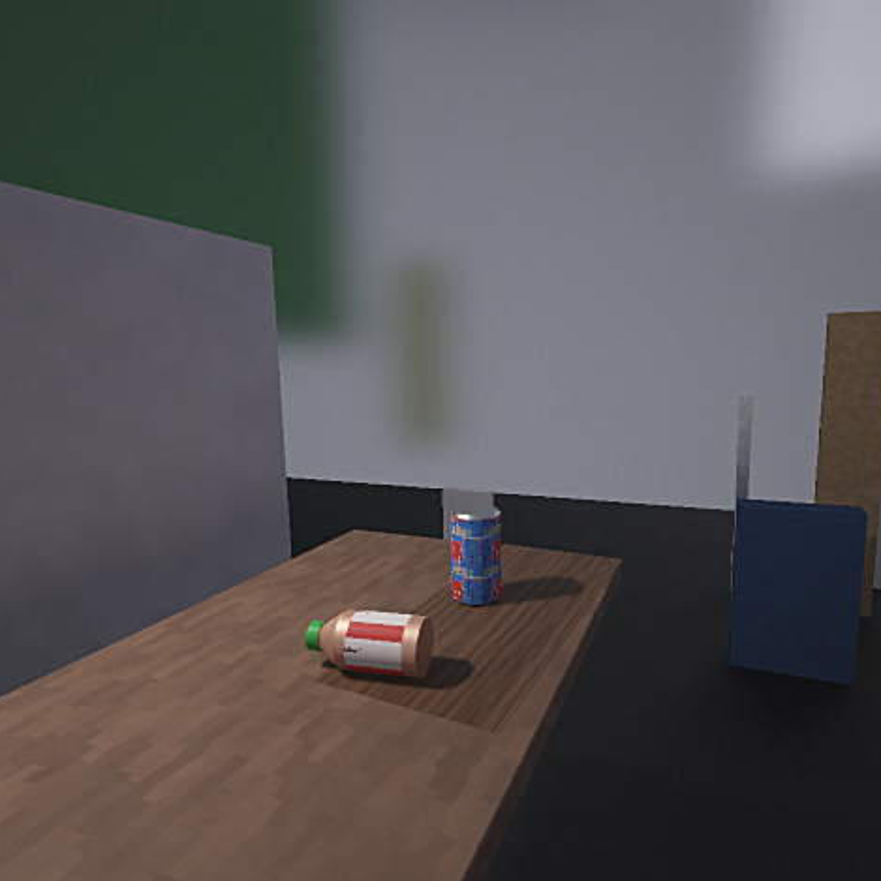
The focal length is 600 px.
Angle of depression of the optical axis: 8 degrees
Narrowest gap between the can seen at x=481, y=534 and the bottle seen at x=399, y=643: 5.6 inches
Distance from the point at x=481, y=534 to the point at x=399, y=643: 8.3 inches
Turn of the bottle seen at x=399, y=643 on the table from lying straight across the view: 17 degrees
